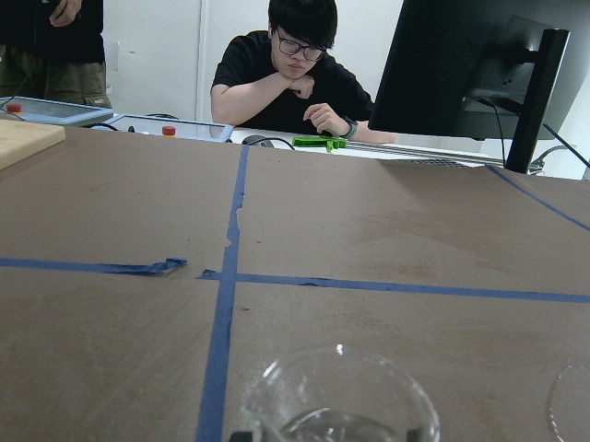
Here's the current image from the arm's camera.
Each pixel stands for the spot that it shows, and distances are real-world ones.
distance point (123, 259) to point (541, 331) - 285 mm
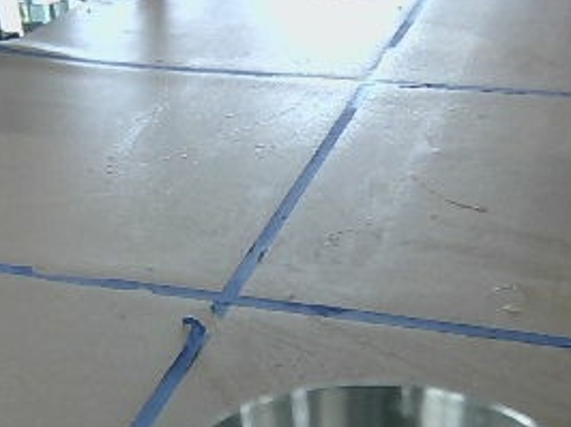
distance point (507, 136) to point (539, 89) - 119 mm
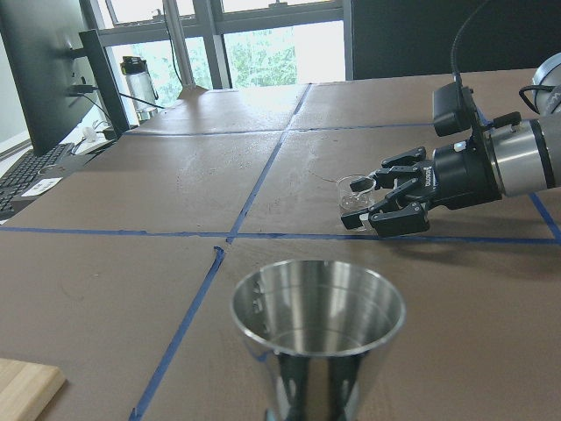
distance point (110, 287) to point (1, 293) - 144 mm
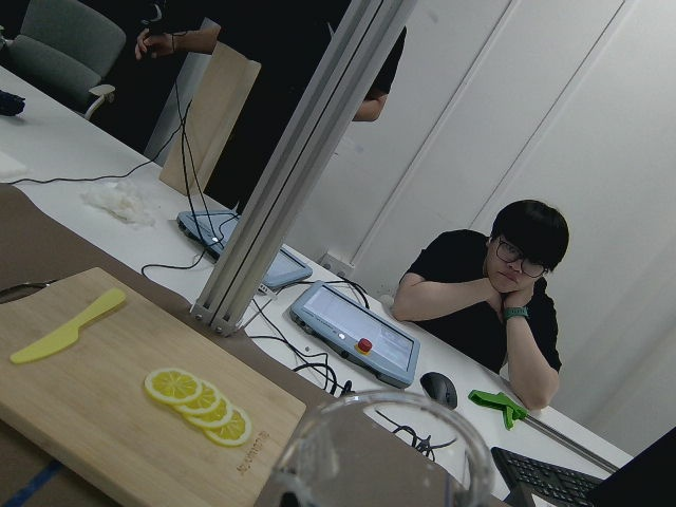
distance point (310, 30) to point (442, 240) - 689 mm
